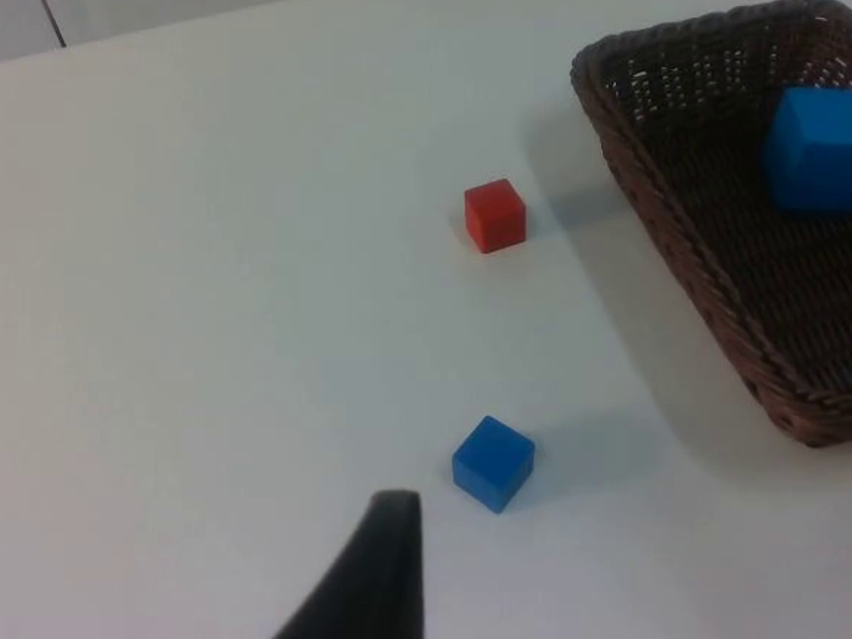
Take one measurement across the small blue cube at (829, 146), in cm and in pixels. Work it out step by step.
Physical size ≈ 6.8 cm
Endpoints: (829, 90), (829, 211)
Apparent size = 211 - 90 = 121 px
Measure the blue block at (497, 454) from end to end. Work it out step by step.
Physical size ≈ 3.6 cm
Endpoints: (470, 493), (515, 431)
Apparent size = sqrt((515 - 470)^2 + (493 - 431)^2) = 77 px
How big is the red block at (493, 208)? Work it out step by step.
Physical size ≈ 3.8 cm
Endpoints: (486, 185), (505, 246)
Apparent size = sqrt((505 - 486)^2 + (246 - 185)^2) = 64 px
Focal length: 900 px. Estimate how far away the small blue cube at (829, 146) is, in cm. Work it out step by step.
Distance = focal length * physical size / apparent size = 900 * 6.8 / 121 = 50.6 cm
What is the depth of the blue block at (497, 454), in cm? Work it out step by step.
Distance = focal length * physical size / apparent size = 900 * 3.6 / 77 = 42.1 cm
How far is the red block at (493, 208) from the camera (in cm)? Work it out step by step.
Distance = focal length * physical size / apparent size = 900 * 3.8 / 64 = 53.4 cm
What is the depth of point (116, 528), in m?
0.44
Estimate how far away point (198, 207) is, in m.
0.58
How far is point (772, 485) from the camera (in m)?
0.43
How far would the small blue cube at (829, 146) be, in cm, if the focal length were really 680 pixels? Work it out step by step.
Distance = focal length * physical size / apparent size = 680 * 6.8 / 121 = 38.2 cm
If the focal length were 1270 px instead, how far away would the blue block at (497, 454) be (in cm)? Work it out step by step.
Distance = focal length * physical size / apparent size = 1270 * 3.6 / 77 = 59.4 cm
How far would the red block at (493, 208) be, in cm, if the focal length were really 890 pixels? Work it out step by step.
Distance = focal length * physical size / apparent size = 890 * 3.8 / 64 = 52.8 cm
